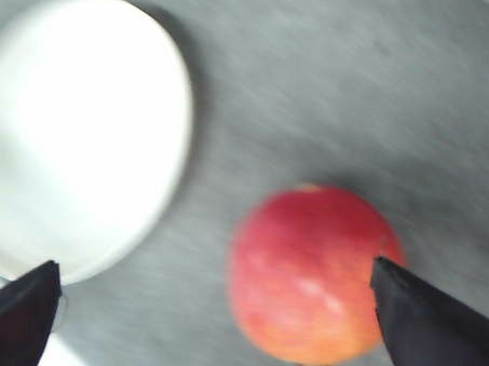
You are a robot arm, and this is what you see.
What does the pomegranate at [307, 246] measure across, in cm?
approximately 7.6cm
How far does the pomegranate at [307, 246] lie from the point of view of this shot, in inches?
approximately 8.0in
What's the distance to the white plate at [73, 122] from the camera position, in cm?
approximately 36.2cm
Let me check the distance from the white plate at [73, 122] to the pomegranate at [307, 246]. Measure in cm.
approximately 22.3cm
